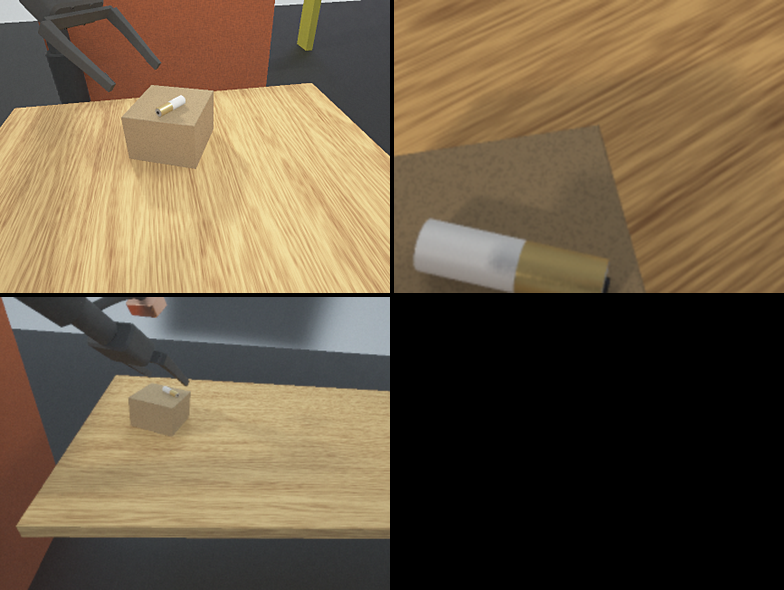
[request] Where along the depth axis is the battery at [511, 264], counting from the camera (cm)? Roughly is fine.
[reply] It's 18 centimetres away.
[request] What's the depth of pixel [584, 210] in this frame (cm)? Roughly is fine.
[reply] The camera is 21 centimetres from pixel [584, 210].
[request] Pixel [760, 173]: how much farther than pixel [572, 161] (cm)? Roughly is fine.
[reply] Something like 9 centimetres.
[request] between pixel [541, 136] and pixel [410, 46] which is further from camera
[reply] That would be pixel [410, 46].
